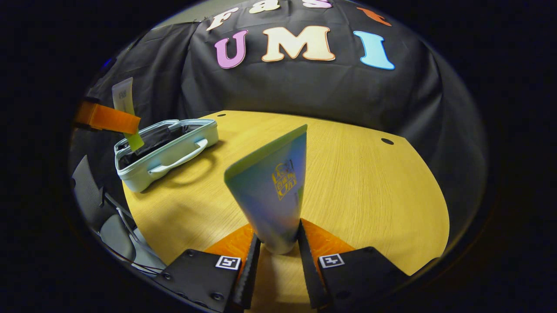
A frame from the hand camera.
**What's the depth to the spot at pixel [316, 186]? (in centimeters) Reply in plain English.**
Along the camera's viewing axis, the spot at pixel [316, 186] is 24.5 cm out.

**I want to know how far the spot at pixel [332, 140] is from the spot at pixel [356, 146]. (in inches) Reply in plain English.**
The actual distance between the spot at pixel [332, 140] and the spot at pixel [356, 146] is close to 3.3 in.

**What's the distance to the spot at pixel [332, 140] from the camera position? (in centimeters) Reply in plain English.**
The camera is separated from the spot at pixel [332, 140] by 42.1 cm.

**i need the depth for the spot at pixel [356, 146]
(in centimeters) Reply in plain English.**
The spot at pixel [356, 146] sits 38.4 cm from the camera.

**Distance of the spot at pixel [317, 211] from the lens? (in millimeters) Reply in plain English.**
The camera sees the spot at pixel [317, 211] at a depth of 196 mm.

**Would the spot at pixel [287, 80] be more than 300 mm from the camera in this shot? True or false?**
true

